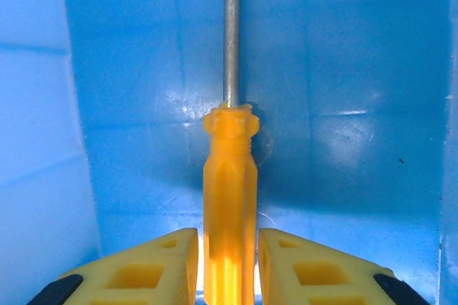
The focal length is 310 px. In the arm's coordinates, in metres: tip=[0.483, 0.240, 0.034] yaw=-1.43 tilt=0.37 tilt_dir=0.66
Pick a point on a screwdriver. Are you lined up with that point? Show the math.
Screwdriver: at (229, 171)
Going straight down, the gripper lands at: (228, 243)
Error right in the picture ≈ 0.001 m
Error up in the picture ≈ 0.023 m
Picture right, in the arm's axes = (cos(yaw), sin(yaw)) = (cos(-1.43), sin(-1.43)) = (0.140, -0.990)
Picture up, in the arm's axes = (-sin(yaw), cos(yaw)) = (0.990, 0.140)
Move = error right × picture right + error up × picture up = 0.001 × (0.140, -0.990) + 0.023 × (0.990, 0.140) = (0.023, 0.002) m
Target = tip + move = (0.483, 0.240) + (0.023, 0.002) = (0.506, 0.242) m
Distance to move = √(0.023² + 0.002²) = 0.023 m
Lined up (within 0.02 m)? 0.023 ≥ 0.02, so no
